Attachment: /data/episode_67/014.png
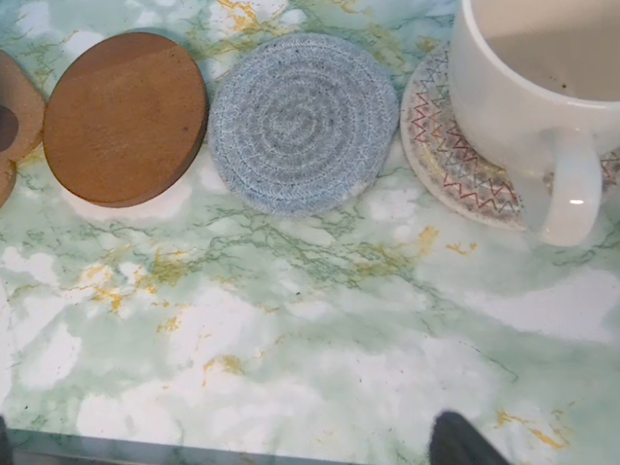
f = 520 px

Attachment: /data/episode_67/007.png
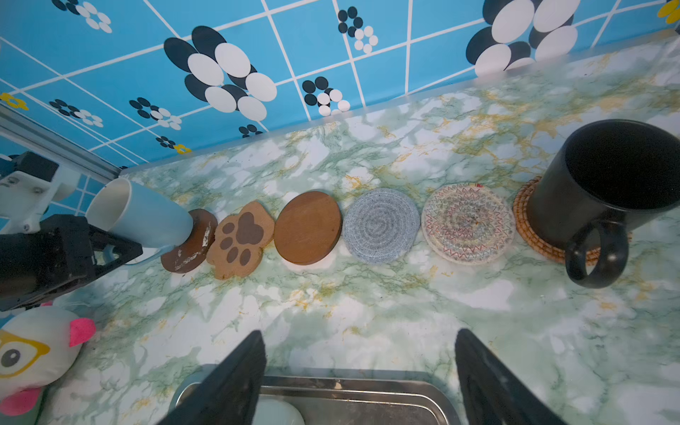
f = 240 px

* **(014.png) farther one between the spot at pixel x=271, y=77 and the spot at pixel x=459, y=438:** The spot at pixel x=271, y=77.
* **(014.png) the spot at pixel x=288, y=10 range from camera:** 33 cm.
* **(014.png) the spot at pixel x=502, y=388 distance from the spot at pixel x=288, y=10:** 23 cm.
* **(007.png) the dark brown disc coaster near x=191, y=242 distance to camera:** 42 cm.
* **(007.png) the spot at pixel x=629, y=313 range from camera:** 23 cm.
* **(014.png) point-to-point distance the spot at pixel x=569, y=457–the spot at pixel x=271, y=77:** 22 cm.
